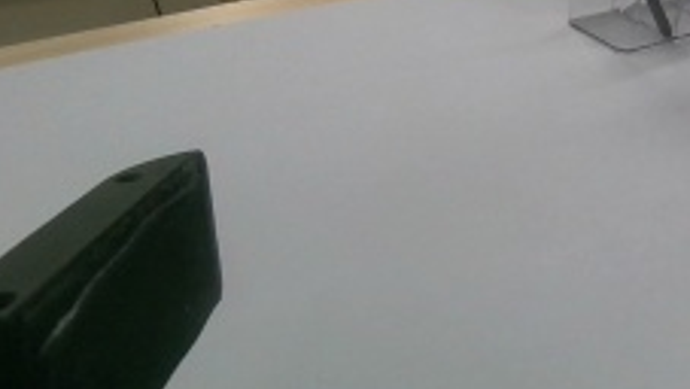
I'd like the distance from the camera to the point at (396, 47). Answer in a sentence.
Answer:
The point at (396, 47) appears at a camera distance of 40.2 cm.
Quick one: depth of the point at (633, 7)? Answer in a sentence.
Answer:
By my estimate, the point at (633, 7) is 35.5 cm from the camera.
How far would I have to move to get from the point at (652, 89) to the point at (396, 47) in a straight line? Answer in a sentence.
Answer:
Measured point to point, the point at (652, 89) and the point at (396, 47) are 15.4 cm apart.
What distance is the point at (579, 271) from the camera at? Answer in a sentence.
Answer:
By my estimate, the point at (579, 271) is 23.7 cm from the camera.
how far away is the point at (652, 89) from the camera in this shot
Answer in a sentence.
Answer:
From the lens, the point at (652, 89) is about 33.6 cm away.
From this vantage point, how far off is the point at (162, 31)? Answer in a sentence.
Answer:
The camera sees the point at (162, 31) at a depth of 50.5 cm.
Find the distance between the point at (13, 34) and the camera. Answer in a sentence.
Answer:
By my estimate, the point at (13, 34) is 141.8 cm from the camera.
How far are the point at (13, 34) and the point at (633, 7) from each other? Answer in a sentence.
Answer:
Going straight from the point at (13, 34) to the point at (633, 7) covers 135.8 cm.
